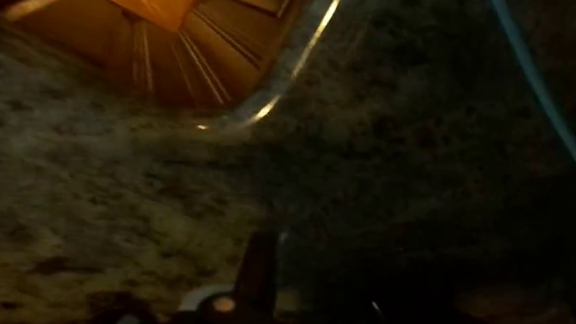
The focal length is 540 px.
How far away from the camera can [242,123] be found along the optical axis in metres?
0.354

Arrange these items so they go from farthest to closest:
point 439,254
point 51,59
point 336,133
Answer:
1. point 439,254
2. point 336,133
3. point 51,59

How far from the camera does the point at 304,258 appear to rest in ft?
1.305

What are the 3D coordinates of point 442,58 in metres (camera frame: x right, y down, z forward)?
(0.107, -0.071, 0.372)

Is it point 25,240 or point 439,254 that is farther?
point 439,254

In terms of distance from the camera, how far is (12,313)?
0.352m

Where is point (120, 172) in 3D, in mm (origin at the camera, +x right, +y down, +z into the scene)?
(-104, 7, 342)

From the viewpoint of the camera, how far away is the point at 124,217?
351 mm

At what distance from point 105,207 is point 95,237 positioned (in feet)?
0.070

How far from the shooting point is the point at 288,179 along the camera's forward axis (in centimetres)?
37.3

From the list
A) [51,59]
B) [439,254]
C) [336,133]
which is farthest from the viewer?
[439,254]

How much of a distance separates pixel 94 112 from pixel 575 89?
34.6 centimetres

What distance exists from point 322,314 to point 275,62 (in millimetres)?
200

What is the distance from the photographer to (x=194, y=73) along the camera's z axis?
35.6 centimetres

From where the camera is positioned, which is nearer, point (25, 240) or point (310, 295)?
point (25, 240)

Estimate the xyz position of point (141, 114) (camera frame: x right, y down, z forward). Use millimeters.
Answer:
(-89, -28, 337)

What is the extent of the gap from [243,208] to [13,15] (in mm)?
177

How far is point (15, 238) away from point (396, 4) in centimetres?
28.0

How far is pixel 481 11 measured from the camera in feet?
1.202

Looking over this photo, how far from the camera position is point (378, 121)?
37.6cm

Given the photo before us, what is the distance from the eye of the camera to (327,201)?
1.267 ft

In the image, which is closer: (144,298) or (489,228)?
(144,298)

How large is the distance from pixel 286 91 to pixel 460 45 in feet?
0.414
